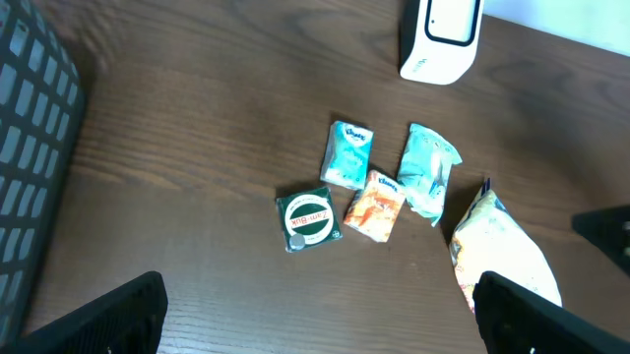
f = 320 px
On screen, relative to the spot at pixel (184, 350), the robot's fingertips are higher.
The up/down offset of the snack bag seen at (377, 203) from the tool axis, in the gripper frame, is 121 mm down.
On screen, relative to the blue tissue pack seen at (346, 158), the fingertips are lower.
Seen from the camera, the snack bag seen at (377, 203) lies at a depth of 378 mm.
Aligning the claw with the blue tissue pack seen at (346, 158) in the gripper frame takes 34 mm to the right and 73 mm down.
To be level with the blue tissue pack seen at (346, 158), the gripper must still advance 276 mm.
